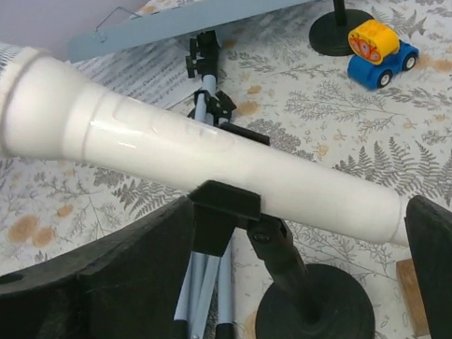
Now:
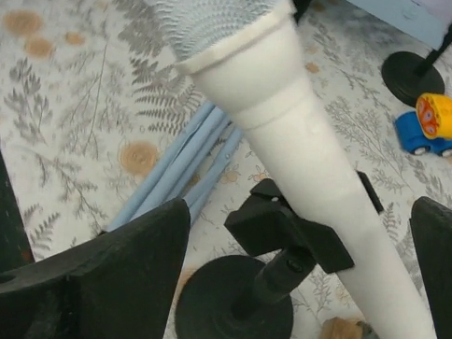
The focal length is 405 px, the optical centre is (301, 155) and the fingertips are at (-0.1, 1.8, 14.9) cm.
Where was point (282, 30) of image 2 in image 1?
[32, 70]
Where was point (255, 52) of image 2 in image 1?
[19, 100]
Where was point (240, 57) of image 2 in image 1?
[11, 111]
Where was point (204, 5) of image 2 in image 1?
out of view
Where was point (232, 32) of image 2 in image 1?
out of view
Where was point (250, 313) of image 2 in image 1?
[320, 311]
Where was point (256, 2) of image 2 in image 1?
out of view
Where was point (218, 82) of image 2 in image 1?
[17, 139]
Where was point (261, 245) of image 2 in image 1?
[222, 234]
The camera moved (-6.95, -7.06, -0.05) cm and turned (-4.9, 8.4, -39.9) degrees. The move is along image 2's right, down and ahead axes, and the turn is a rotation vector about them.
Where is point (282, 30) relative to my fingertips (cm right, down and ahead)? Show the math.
Same point in image 1: (32, 70)
Lens distortion: small
Without the rotation = (32, 70) rotated by (4.9, -8.4, 39.9) degrees = (81, -174)
Parallax in y = -174 - 30 = -204 px
Pixels from centre = -174 - 155 = -329 px
Depth = (focal length * move down - pixels from centre * move ahead) / parallax = (405 * (-7.06) - (-329) * (-0.05)) / (-204) = (-2859.3 - 16.45) / (-204) = -2875.75 / (-204) = 14.1 cm
Right of the camera = (x - centre x) * depth / focal length = (282 - 301) * 14.1 / 405 = -0.7 cm
Down from the camera = (y - centre y) * depth / focal length = (30 - 155) * 14.1 / 405 = -4.4 cm
From the fingertips = (right, down, depth) - fingertips = (-0.7, -4.4, 14.1) - (-0.1, 1.8, 14.9) = (-0.6, -6.2, -0.8) cm
Between the fingers? no
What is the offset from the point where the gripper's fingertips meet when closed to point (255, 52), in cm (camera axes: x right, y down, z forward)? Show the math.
Same point in image 1: (19, 100)
Lens distortion: small
Without the rotation = (19, 100) rotated by (4.9, -8.4, 39.9) degrees = (47, -158)
Parallax in y = -158 - 52 = -210 px
Pixels from centre = -158 - 155 = -313 px
Depth = (focal length * move down - pixels from centre * move ahead) / parallax = (405 * (-7.06) - (-313) * (-0.05)) / (-210) = (-2859.3 - 15.65) / (-210) = -2874.95 / (-210) = 13.7 cm
Right of the camera = (x - centre x) * depth / focal length = (255 - 301) * 13.7 / 405 = -1.6 cm
Down from the camera = (y - centre y) * depth / focal length = (52 - 155) * 13.7 / 405 = -3.5 cm
From the fingertips = (right, down, depth) - fingertips = (-1.6, -3.5, 13.7) - (-0.1, 1.8, 14.9) = (-1.5, -5.3, -1.2) cm
Between the fingers? no
